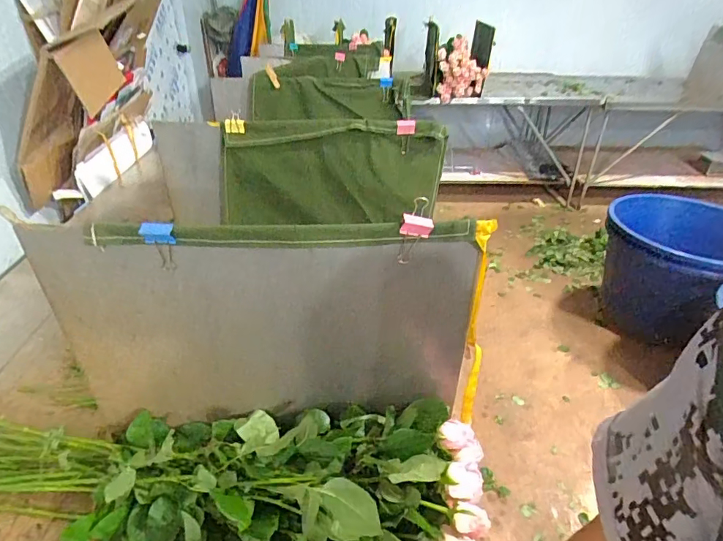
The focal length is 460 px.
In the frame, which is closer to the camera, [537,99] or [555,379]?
[555,379]

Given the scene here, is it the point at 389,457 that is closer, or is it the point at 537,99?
the point at 389,457

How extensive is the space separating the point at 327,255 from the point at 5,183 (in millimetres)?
1167

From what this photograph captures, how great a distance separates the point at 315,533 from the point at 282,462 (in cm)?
9.7

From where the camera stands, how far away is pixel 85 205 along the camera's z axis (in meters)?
1.470

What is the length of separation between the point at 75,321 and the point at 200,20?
235.4 cm

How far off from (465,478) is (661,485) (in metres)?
0.307

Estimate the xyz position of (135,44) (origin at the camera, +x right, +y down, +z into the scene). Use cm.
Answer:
(-78.7, -78.7, 160.5)

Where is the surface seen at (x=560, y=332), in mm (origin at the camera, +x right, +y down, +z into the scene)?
(864, 268, 2000)

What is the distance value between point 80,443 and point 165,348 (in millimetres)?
218

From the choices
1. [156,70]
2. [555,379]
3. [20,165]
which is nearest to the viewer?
[20,165]

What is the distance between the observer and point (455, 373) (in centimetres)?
62.7

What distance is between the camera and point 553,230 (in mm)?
2593

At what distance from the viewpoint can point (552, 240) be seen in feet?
8.245

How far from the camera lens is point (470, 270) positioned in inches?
20.96

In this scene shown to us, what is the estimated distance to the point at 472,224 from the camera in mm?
492

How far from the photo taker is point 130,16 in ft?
4.913

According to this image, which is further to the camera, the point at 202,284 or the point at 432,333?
the point at 432,333

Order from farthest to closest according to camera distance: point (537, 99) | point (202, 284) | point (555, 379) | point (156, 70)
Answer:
point (537, 99) > point (156, 70) > point (555, 379) > point (202, 284)

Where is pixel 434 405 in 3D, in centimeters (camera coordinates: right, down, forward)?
(10.2, 18.8, 64.4)

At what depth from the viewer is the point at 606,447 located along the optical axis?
14.78 inches

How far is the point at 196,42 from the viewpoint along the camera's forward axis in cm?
241.3

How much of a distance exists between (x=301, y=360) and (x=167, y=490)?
22.6cm
